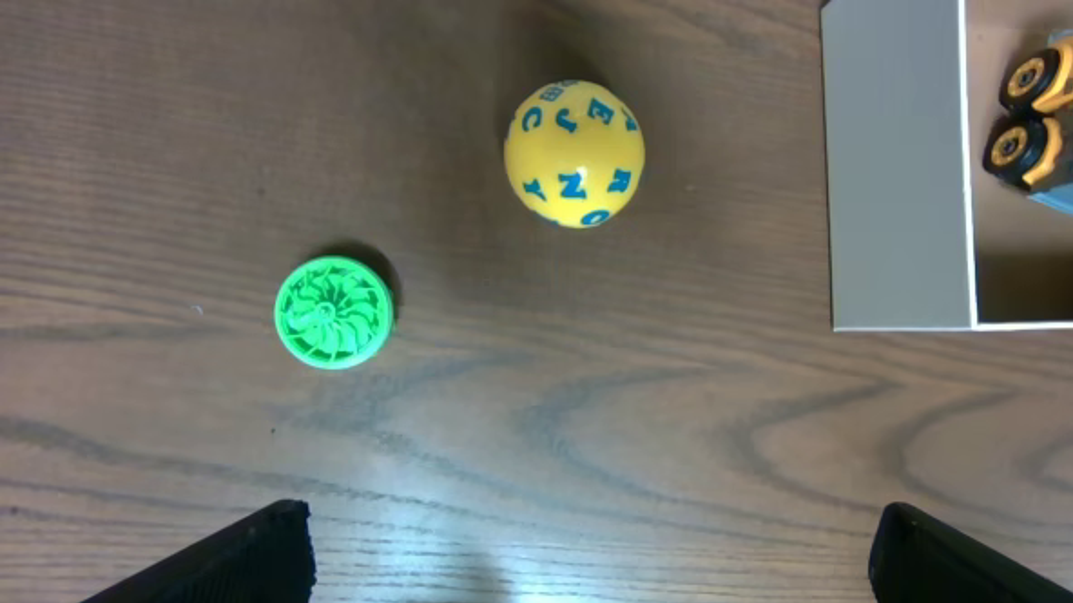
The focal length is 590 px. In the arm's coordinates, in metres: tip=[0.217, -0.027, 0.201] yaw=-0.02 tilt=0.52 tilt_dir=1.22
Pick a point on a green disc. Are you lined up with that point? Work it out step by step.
Green disc: pixel (332, 306)
Spot straight below the gripper: (507, 405)
Error right in the image ≈ -0.081 m
Error up in the image ≈ 0.047 m
Image right, in the arm's axes = (cos(yaw), sin(yaw)) = (cos(-0.02), sin(-0.02)) = (1.000, -0.020)
Image up, in the arm's axes = (-sin(yaw), cos(yaw)) = (0.020, 1.000)
Move = error right × image right + error up × image up = -0.081 × (1.000, -0.020) + 0.047 × (0.020, 1.000) = (-0.080, 0.049) m
Target = tip + move = (0.217, -0.027) + (-0.080, 0.049) = (0.137, 0.022) m
Distance to move = √((-0.080)² + 0.049²) = 0.094 m
Lined up (within 0.02 m)? 0.094 ≥ 0.02, so no
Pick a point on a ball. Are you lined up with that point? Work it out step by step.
Ball: pixel (573, 145)
Spot straight below the gripper: (507, 405)
Error right in the image ≈ 0.022 m
Error up in the image ≈ 0.114 m
Image right, in the arm's axes = (cos(yaw), sin(yaw)) = (cos(-0.02), sin(-0.02)) = (1.000, -0.020)
Image up, in the arm's axes = (-sin(yaw), cos(yaw)) = (0.020, 1.000)
Move = error right × image right + error up × image up = 0.022 × (1.000, -0.020) + 0.114 × (0.020, 1.000) = (0.024, 0.114) m
Target = tip + move = (0.217, -0.027) + (0.024, 0.114) = (0.241, 0.087) m
Distance to move = √(0.024² + 0.114²) = 0.116 m
Lined up (within 0.02 m)? 0.116 ≥ 0.02, so no
